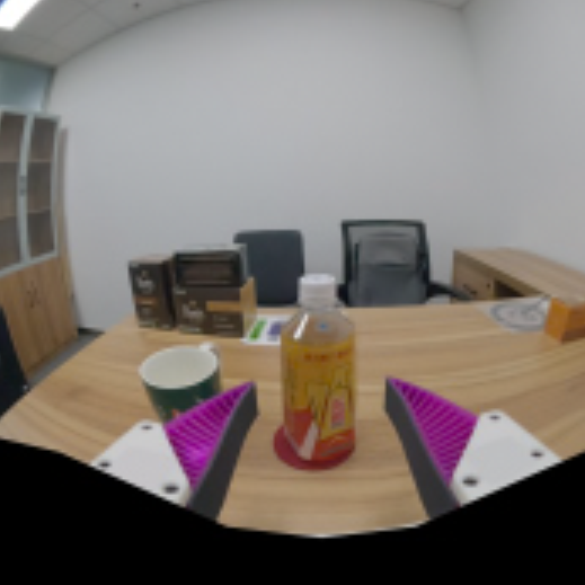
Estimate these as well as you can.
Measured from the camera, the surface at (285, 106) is 4.9 feet away.
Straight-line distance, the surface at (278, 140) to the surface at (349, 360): 5.4 feet.
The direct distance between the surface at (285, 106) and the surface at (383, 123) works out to 2.0 feet.
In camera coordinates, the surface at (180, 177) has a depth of 5.4 feet.
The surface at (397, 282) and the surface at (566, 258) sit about 2.9 feet from each other.
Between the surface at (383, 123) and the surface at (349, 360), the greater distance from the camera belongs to the surface at (383, 123).
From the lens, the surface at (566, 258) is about 3.1 feet away.
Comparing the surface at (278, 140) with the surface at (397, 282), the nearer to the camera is the surface at (397, 282).
